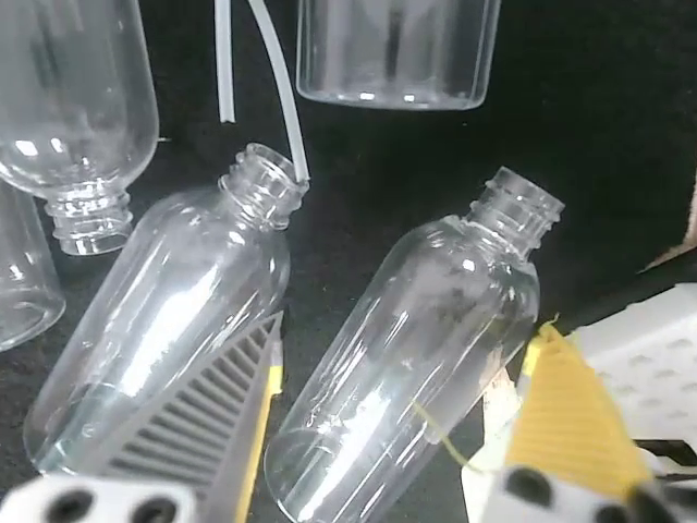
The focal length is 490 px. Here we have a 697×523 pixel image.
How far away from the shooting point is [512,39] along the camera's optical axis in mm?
132

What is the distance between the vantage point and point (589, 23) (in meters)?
0.128

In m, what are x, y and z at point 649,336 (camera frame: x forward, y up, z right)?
(0.136, -0.022, 0.086)

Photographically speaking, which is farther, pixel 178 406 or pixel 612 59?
pixel 612 59

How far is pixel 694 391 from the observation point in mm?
142

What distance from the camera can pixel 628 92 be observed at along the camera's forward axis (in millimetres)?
133

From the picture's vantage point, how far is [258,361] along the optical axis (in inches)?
4.29

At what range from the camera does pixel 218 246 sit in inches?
4.83

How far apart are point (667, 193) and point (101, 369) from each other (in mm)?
167

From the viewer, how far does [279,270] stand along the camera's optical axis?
5.19 inches

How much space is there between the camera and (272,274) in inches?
5.13

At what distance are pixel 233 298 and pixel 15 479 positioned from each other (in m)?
0.164

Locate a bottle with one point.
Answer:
(414, 369)

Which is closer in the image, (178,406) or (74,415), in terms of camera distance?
(178,406)

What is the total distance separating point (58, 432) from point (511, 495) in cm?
12.8

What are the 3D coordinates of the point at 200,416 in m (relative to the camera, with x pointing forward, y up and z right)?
(0.094, -0.030, -0.025)

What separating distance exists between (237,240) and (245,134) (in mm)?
38
